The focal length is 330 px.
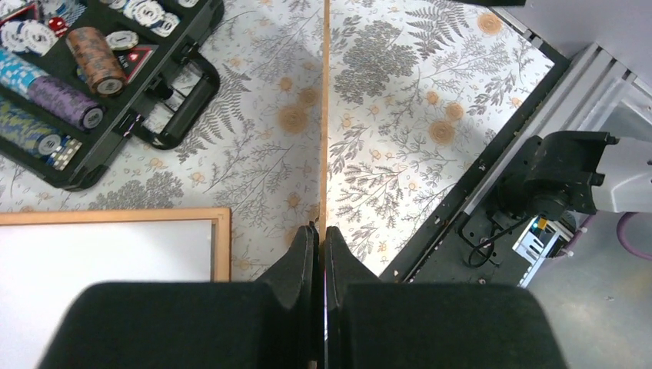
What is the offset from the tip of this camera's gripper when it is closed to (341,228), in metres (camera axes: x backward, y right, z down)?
(-0.296, 0.021, 0.036)

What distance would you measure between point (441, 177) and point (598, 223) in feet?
0.800

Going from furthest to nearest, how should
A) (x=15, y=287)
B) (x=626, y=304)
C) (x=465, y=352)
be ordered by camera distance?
(x=626, y=304)
(x=15, y=287)
(x=465, y=352)

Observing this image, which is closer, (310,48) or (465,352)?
(465,352)

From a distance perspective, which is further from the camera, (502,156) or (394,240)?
(502,156)

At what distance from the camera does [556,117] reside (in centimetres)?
51.2

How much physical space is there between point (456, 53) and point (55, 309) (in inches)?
25.71

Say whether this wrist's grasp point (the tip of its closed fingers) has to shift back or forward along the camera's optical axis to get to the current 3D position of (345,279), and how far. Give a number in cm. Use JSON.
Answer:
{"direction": "back", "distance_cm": 6.6}

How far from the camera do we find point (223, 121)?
0.462 metres

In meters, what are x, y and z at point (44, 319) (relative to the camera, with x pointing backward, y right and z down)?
(-0.390, -0.338, 0.156)

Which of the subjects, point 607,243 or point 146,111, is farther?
point 607,243

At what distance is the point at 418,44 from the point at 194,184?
0.398 meters

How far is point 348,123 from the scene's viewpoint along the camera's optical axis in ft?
1.570

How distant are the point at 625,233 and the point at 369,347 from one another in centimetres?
62.8

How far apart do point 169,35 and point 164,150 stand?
14.8cm

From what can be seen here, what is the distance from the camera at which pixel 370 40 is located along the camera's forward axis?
1.675 ft

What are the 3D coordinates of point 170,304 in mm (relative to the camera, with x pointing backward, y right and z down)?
(-32, -16, 11)

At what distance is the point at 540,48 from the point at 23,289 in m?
0.831

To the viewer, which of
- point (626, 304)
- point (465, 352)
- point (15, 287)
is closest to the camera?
point (465, 352)

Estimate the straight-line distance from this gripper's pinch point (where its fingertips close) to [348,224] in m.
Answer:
0.301

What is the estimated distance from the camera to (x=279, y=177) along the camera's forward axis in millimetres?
452

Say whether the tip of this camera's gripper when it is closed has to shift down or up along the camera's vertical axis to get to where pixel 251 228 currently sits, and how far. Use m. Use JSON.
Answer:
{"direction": "down", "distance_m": 0.035}

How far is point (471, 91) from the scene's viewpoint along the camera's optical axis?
1.667 ft

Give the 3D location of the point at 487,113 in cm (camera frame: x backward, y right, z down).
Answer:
(-50.3, 24.4, -11.4)

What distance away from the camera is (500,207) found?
18.17 inches

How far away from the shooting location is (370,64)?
502 millimetres

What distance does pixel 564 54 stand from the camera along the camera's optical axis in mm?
570
